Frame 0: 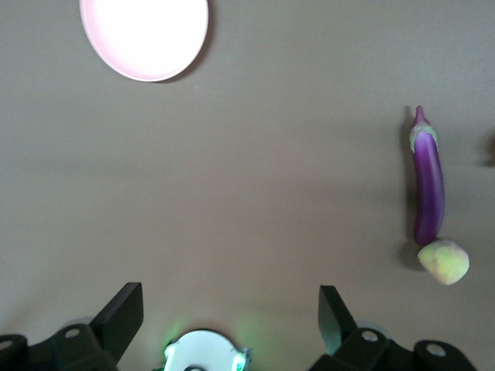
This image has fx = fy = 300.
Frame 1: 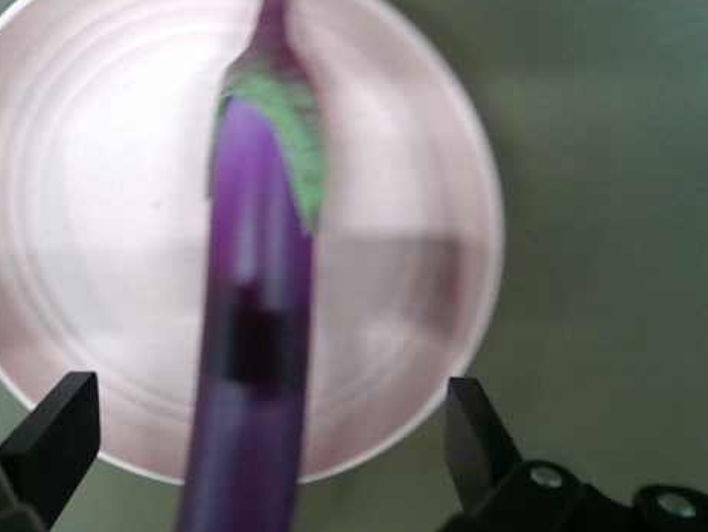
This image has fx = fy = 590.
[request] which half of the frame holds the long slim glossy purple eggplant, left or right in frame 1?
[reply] Left.
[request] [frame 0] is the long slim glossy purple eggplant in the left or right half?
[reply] Right.
